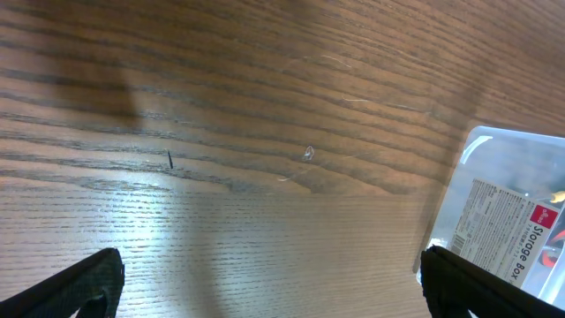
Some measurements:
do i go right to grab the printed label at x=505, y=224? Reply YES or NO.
YES
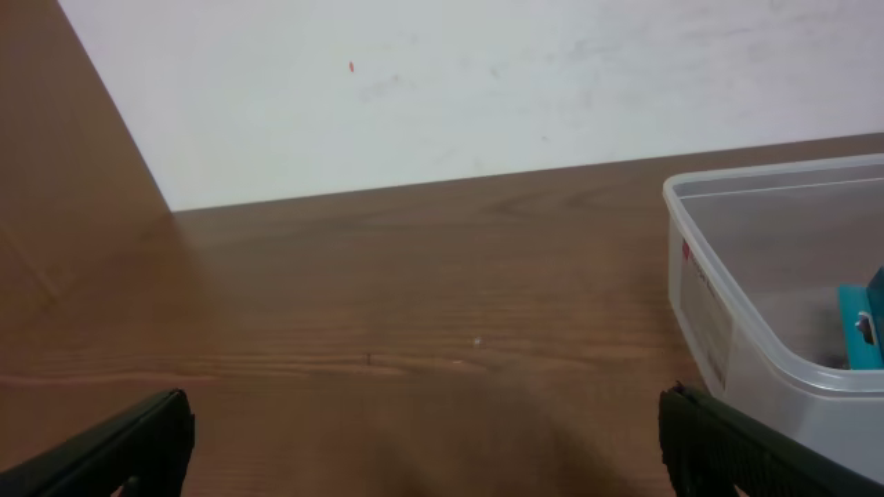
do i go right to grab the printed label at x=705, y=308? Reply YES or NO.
YES
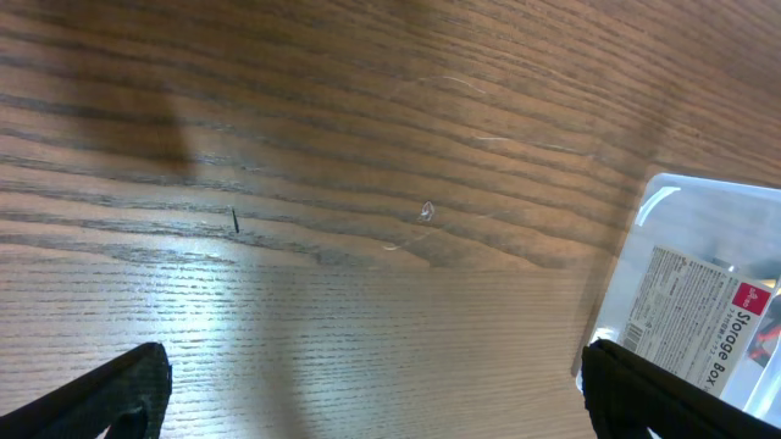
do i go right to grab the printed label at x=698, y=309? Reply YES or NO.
YES
